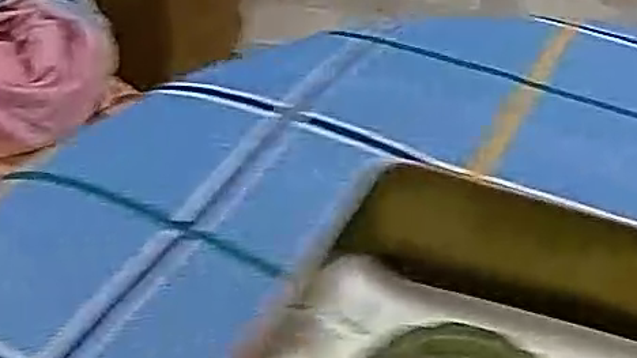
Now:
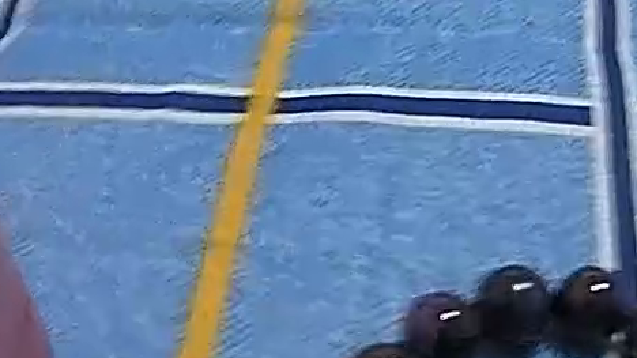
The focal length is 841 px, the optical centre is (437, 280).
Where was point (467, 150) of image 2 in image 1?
out of view
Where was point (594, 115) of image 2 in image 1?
out of view
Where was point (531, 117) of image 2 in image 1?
out of view
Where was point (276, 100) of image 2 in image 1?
out of view
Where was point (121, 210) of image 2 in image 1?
out of view
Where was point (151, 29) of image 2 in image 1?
out of view
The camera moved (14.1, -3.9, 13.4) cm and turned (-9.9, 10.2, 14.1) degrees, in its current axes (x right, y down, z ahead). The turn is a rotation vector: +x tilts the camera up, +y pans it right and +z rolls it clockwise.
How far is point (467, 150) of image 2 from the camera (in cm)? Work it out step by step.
Same point in image 1: out of view, so can't triangulate
Depth by eye ≈ 17.7 cm
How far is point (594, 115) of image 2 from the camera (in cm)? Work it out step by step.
Same point in image 1: out of view, so can't triangulate
Depth by eye ≈ 18.5 cm
